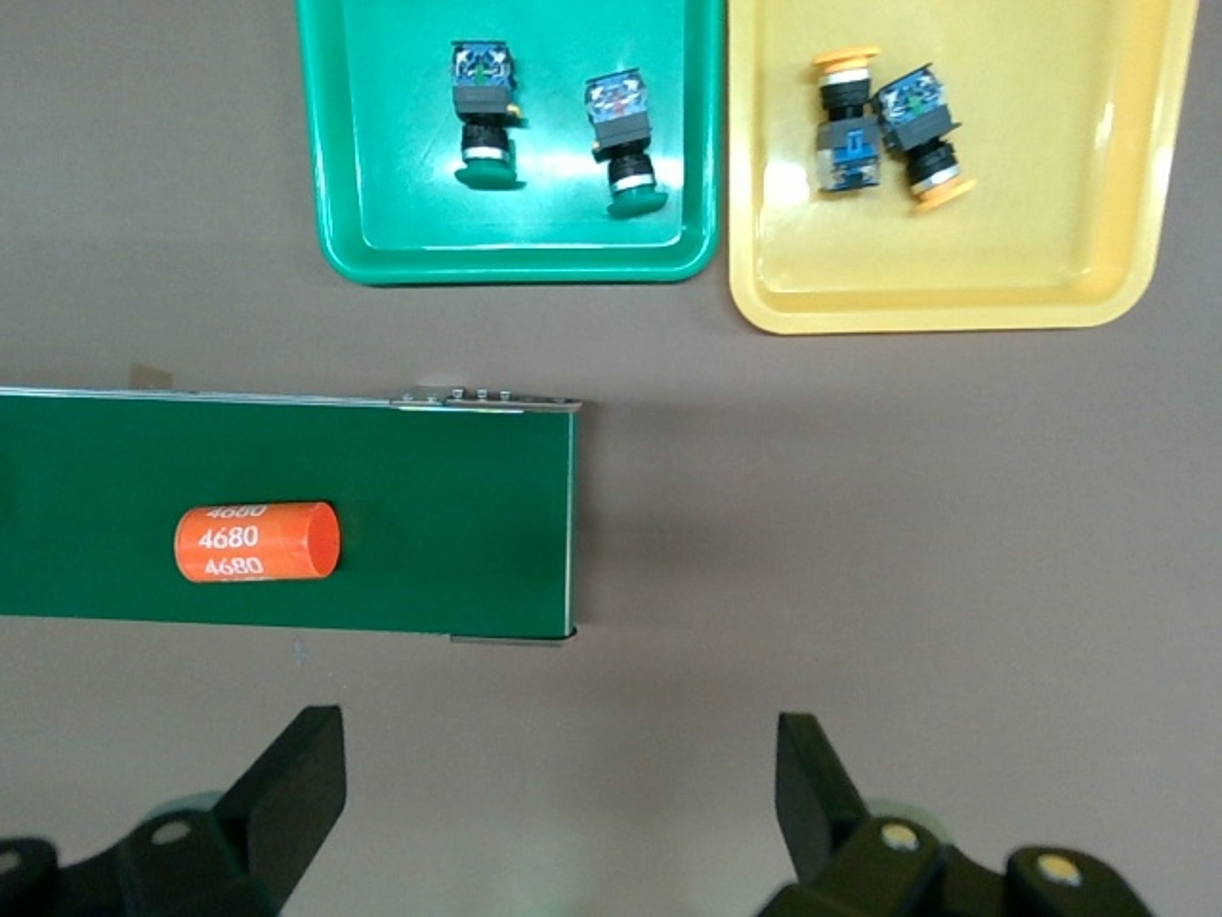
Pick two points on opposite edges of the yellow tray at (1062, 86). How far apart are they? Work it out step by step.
Physical span ≈ 26.6 cm
Edge pixels: (730, 167), (1169, 167)
Span in pixels = 1169 - 730 = 439 px
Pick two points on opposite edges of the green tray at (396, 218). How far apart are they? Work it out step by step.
Physical span ≈ 25.3 cm
Edge pixels: (310, 142), (720, 142)
Span in pixels = 720 - 310 = 410 px
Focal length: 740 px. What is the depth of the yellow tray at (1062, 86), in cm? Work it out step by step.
Distance = focal length · physical span / span in pixels = 740 · 26.6 / 439 = 44.8 cm
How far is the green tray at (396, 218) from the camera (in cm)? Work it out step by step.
Distance = focal length · physical span / span in pixels = 740 · 25.3 / 410 = 45.7 cm
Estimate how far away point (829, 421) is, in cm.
51.3
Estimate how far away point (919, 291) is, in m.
0.487
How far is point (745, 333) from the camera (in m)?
0.500
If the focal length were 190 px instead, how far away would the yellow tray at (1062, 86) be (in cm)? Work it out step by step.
Distance = focal length · physical span / span in pixels = 190 · 26.6 / 439 = 11.5 cm
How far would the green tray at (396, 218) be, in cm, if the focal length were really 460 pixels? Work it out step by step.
Distance = focal length · physical span / span in pixels = 460 · 25.3 / 410 = 28.4 cm
